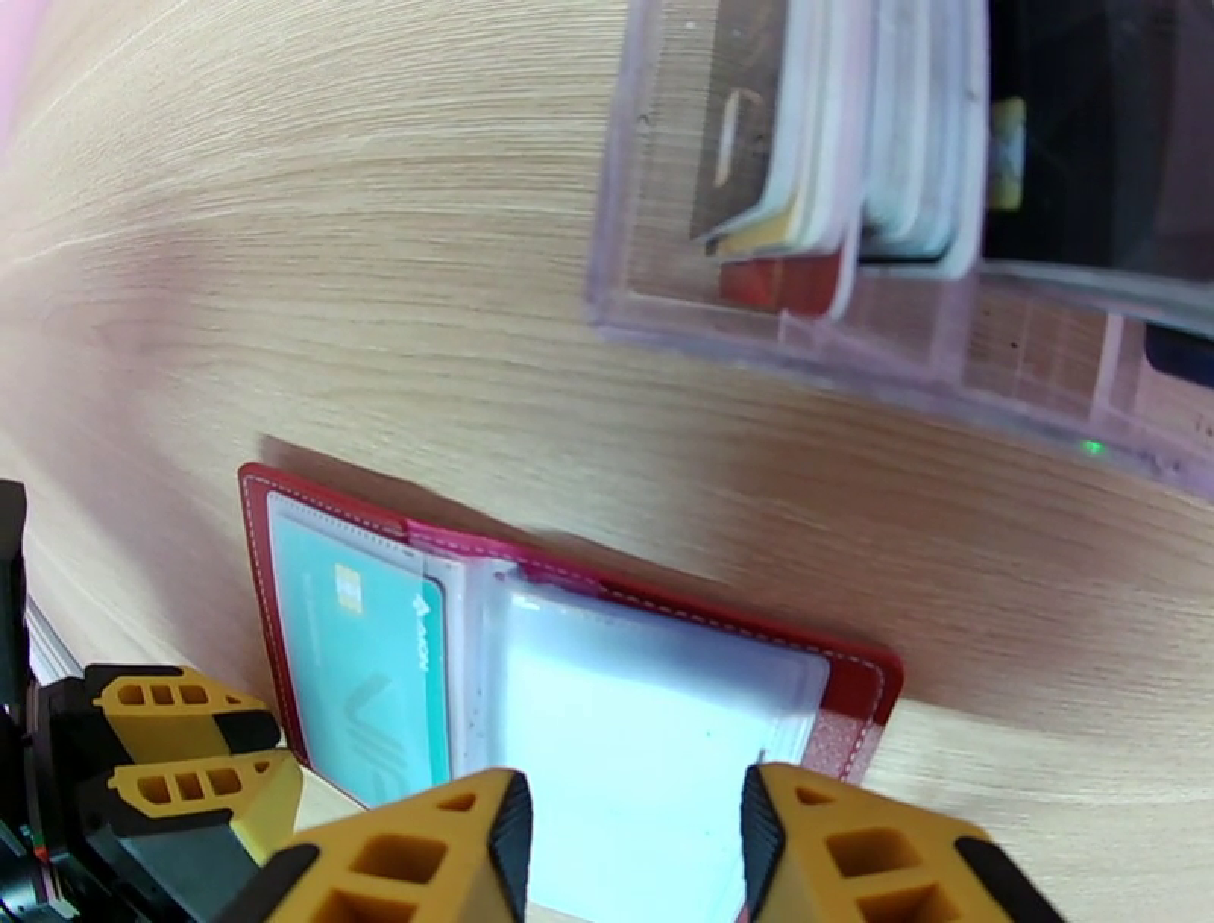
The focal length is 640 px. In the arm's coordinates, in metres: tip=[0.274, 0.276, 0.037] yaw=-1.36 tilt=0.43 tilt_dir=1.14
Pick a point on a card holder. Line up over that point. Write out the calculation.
Card holder: at (635, 700)
Going straight down, the gripper lands at: (685, 715)
Gap right in the picture ≈ -0.010 m
Gap up in the picture ≈ 0.002 m
Picture right, in the arm's axes = (cos(yaw), sin(yaw)) = (cos(-1.36), sin(-1.36)) = (0.209, -0.978)
Picture up, in the arm's axes = (-sin(yaw), cos(yaw)) = (0.978, 0.209)
Move = gap right * picture right + gap up * picture up = -0.010 * (0.209, -0.978) + 0.002 * (0.978, 0.209) = (0.000, 0.010) m
Target = tip + move = (0.274, 0.276) + (0.000, 0.010) = (0.274, 0.286) m
Distance to move = sqrt(0.000^2 + 0.010^2) = 0.010 m
Already lined up (within 0.02 m)? 0.010 < 0.02, so yes
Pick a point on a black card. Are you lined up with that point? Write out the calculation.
Black card: at (748, 49)
Going straight down, the gripper lands at: (685, 715)
Gap right in the picture ≈ 0.010 m
Gap up in the picture ≈ 0.118 m
Picture right, in the arm's axes = (cos(yaw), sin(yaw)) = (cos(-1.36), sin(-1.36)) = (0.209, -0.978)
Picture up, in the arm's axes = (-sin(yaw), cos(yaw)) = (0.978, 0.209)
Move = gap right * picture right + gap up * picture up = 0.010 * (0.209, -0.978) + 0.118 * (0.978, 0.209) = (0.117, 0.015) m
Target = tip + move = (0.274, 0.276) + (0.117, 0.015) = (0.391, 0.291) m
Distance to move = sqrt(0.117^2 + 0.015^2) = 0.118 m
Lined up (within 0.02 m)? 0.118 >= 0.02, so no
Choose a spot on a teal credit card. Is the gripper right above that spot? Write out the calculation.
Teal credit card: at (360, 614)
Going straight down, the gripper lands at: (685, 715)
Gap right in the picture ≈ -0.074 m
Gap up in the picture ≈ 0.009 m
Picture right, in the arm's axes = (cos(yaw), sin(yaw)) = (cos(-1.36), sin(-1.36)) = (0.209, -0.978)
Picture up, in the arm's axes = (-sin(yaw), cos(yaw)) = (0.978, 0.209)
Move = gap right * picture right + gap up * picture up = -0.074 * (0.209, -0.978) + 0.009 * (0.978, 0.209) = (-0.007, 0.074) m
Target = tip + move = (0.274, 0.276) + (-0.007, 0.074) = (0.267, 0.350) m
Distance to move = sqrt((-0.007)^2 + 0.074^2) = 0.074 m
Lined up (within 0.02 m)? 0.074 >= 0.02, so no
